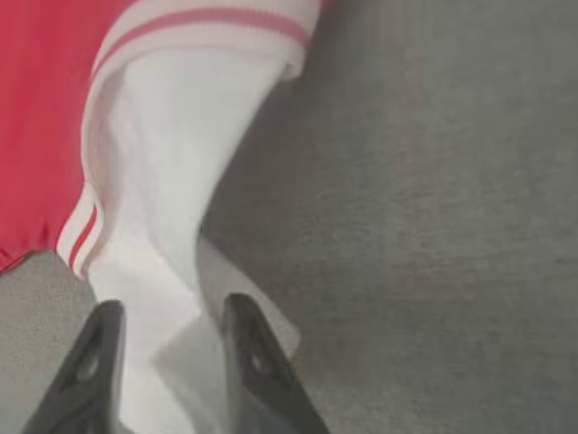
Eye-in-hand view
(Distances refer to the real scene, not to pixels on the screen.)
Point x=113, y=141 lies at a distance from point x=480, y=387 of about 98 mm.
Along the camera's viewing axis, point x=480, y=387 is 114 mm out.
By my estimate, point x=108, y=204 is 131 mm from the camera.
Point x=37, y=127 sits 201 mm from the camera.
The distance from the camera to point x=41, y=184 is 201 mm.
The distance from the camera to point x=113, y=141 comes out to 125 mm.
